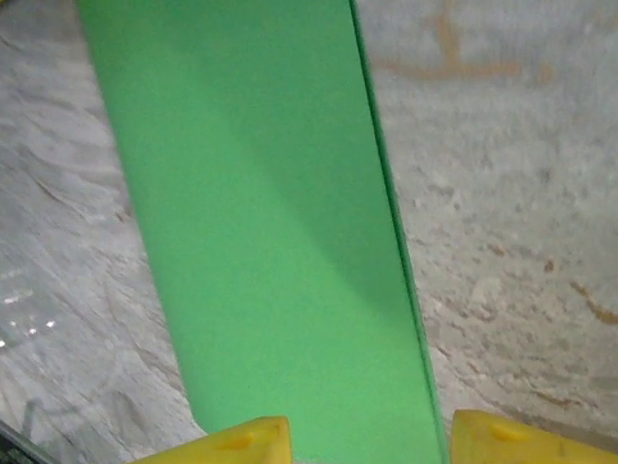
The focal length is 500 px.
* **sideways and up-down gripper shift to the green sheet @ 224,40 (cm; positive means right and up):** [-3, 7]
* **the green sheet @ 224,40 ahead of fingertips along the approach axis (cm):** 5
